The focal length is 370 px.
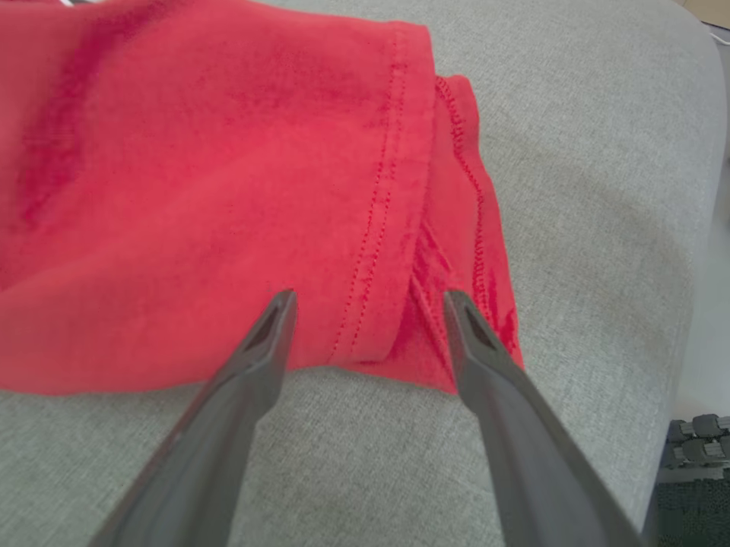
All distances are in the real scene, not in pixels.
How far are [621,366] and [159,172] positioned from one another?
0.219 m

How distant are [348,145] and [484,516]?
0.145 m

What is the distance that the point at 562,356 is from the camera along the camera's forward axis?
16.4 centimetres

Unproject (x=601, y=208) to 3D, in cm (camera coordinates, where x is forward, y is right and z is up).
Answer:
(20.9, 13.5, 3.7)

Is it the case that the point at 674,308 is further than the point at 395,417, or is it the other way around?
the point at 674,308

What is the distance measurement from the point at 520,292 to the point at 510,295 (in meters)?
0.022

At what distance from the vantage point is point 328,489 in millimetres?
130

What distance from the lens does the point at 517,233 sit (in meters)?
0.192

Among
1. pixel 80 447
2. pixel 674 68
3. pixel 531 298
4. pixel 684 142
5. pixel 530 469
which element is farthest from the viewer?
pixel 674 68

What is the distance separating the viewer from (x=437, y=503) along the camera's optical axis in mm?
132

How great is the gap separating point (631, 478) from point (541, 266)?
0.097m

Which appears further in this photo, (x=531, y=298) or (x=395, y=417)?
(x=531, y=298)

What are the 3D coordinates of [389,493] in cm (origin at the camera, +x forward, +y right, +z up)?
(13.2, 0.9, -7.8)

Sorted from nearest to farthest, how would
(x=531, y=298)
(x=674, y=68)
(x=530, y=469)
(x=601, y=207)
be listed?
(x=530, y=469) → (x=531, y=298) → (x=601, y=207) → (x=674, y=68)

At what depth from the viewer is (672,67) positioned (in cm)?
27.4

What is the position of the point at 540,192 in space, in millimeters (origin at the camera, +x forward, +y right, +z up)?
(208, 99, 46)

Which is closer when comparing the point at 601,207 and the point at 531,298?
the point at 531,298

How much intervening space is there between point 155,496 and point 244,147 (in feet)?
0.404

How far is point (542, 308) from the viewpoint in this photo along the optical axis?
17.3cm

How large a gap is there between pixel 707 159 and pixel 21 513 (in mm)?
398

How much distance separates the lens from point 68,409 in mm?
137

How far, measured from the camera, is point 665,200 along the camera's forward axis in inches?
8.74

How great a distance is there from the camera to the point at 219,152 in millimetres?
144
